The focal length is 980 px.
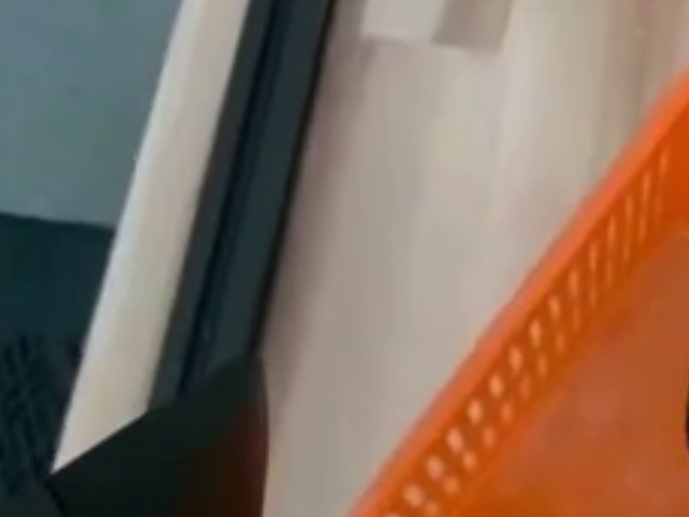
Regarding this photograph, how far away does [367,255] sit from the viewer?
0.259 m

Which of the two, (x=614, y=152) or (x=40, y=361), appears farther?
(x=40, y=361)

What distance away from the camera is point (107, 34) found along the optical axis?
47.74 inches

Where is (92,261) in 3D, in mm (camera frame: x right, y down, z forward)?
(-139, 1, 549)

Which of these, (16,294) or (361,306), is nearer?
(361,306)

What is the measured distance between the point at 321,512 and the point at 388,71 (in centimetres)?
12.0

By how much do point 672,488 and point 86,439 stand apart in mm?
145

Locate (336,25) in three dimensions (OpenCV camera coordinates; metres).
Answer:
(-0.002, -0.067, 0.279)

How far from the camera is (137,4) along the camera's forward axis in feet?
3.997

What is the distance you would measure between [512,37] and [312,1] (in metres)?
0.057

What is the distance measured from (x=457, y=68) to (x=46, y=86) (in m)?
1.025

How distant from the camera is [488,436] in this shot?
8.96 inches

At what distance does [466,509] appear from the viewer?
237 millimetres

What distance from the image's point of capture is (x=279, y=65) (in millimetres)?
265

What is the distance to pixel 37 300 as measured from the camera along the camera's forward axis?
54.9 centimetres

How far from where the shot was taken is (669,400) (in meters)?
0.239

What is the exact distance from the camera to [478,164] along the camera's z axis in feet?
0.860

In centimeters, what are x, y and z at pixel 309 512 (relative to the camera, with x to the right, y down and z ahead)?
(-0.8, 6.2, 24.3)

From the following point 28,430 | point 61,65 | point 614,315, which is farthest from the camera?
point 61,65

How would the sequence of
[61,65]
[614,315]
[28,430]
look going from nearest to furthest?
[614,315], [28,430], [61,65]

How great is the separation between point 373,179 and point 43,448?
1.080 ft

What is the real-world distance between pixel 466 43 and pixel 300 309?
88 mm
